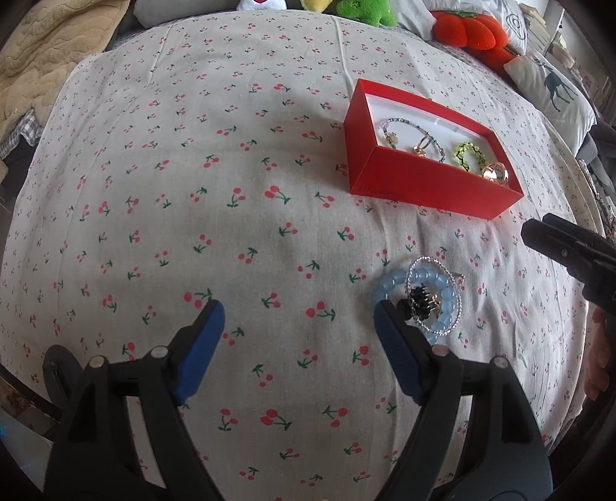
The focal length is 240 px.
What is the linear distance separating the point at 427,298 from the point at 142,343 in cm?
19.4

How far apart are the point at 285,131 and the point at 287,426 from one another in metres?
0.226

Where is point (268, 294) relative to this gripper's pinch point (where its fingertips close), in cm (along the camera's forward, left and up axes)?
(1.4, 1.8, 0.3)

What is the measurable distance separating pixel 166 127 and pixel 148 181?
75 mm

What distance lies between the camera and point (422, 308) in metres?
0.140

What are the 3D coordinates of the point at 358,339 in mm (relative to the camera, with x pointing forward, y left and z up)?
(140, -39, -62)

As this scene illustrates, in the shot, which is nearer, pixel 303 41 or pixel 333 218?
pixel 333 218

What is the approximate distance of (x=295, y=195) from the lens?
0.560ft

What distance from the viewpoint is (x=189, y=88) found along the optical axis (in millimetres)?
219

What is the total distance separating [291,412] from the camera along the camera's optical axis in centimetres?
11.4

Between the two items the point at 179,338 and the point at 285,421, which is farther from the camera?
the point at 285,421

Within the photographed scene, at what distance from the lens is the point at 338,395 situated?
0.121m

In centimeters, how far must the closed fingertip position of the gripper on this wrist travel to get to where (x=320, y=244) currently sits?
4.7

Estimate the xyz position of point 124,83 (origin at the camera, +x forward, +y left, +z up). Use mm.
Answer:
(244, 284, 262)

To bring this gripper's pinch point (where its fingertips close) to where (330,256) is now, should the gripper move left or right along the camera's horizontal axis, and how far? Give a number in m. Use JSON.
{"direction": "right", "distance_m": 0.023}

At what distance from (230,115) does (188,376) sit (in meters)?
0.223

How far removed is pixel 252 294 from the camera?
0.143 meters

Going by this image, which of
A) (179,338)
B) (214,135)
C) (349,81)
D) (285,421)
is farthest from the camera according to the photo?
(349,81)

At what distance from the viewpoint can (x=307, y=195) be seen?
17.2 centimetres

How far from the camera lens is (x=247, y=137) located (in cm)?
19.1

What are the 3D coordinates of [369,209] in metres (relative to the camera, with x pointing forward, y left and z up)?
(0.179, -0.056, 0.026)

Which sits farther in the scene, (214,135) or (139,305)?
(214,135)

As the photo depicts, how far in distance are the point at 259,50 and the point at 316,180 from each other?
0.817 ft

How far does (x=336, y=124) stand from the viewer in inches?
8.36

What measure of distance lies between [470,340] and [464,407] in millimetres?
57

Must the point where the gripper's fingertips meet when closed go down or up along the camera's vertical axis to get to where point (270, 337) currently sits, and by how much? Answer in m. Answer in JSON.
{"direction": "down", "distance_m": 0.022}

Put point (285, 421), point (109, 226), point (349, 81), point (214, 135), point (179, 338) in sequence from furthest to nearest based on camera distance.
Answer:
1. point (349, 81)
2. point (214, 135)
3. point (109, 226)
4. point (285, 421)
5. point (179, 338)
